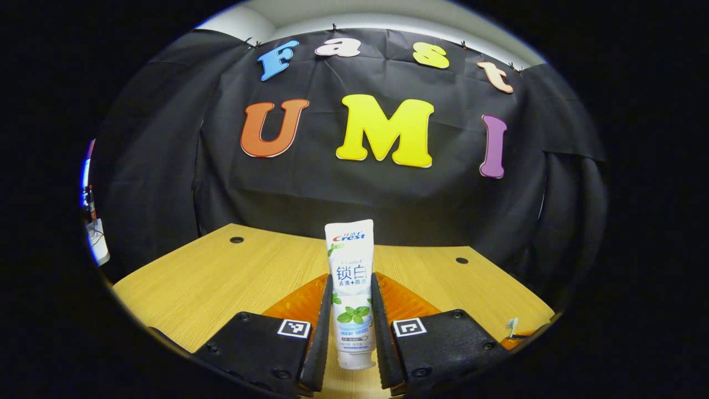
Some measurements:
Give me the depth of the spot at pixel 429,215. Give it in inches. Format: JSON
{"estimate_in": 23.5}
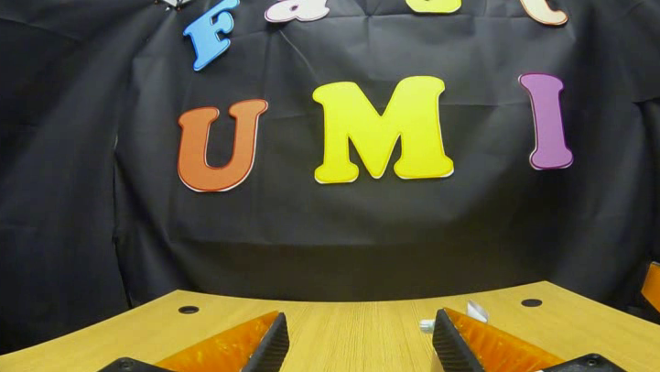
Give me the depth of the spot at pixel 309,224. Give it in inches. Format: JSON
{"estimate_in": 19.7}
